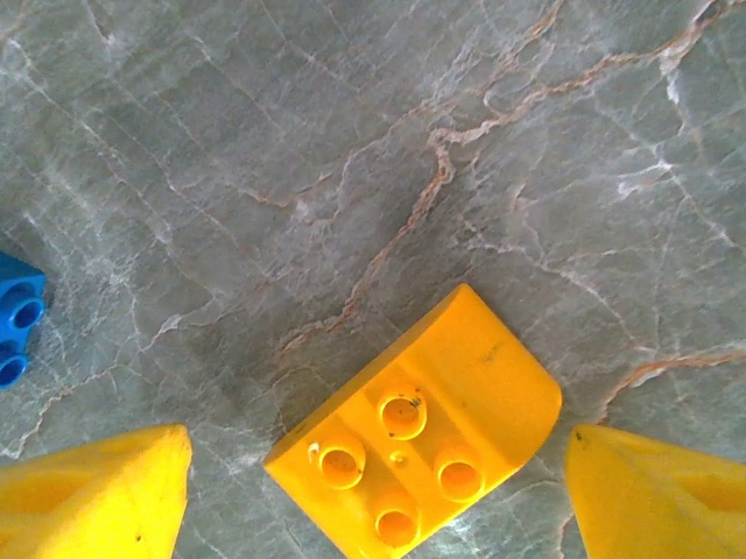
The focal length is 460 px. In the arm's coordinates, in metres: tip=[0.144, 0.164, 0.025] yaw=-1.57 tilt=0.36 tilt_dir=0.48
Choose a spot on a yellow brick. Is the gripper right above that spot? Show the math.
Yellow brick: pixel (455, 407)
Where the gripper would land: (379, 446)
Error right in the picture ≈ 0.015 m
Error up in the picture ≈ 0.011 m
Picture right, in the arm's axes = (cos(yaw), sin(yaw)) = (cos(-1.57), sin(-1.57)) = (0.001, -1.000)
Picture up, in the arm's axes = (-sin(yaw), cos(yaw)) = (1.000, 0.001)
Move = error right × picture right + error up × picture up = 0.015 × (0.001, -1.000) + 0.011 × (1.000, 0.001) = (0.011, -0.015) m
Target = tip + move = (0.144, 0.164) + (0.011, -0.015) = (0.155, 0.149) m
Length of the move = √(0.011² + (-0.015)²) = 0.019 m
Lined up (within 0.02 m)? 0.019 < 0.02, so yes
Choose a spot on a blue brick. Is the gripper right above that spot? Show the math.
Blue brick: pixel (21, 282)
Where the gripper would land: (379, 446)
Error right in the picture ≈ -0.088 m
Error up in the picture ≈ 0.031 m
Picture right, in the arm's axes = (cos(yaw), sin(yaw)) = (cos(-1.57), sin(-1.57)) = (0.001, -1.000)
Picture up, in the arm's axes = (-sin(yaw), cos(yaw)) = (1.000, 0.001)
Move = error right × picture right + error up × picture up = -0.088 × (0.001, -1.000) + 0.031 × (1.000, 0.001) = (0.031, 0.088) m
Target = tip + move = (0.144, 0.164) + (0.031, 0.088) = (0.175, 0.252) m
Length of the move = √(0.031² + 0.088²) = 0.093 m
Lined up (within 0.02 m)? 0.093 ≥ 0.02, so no
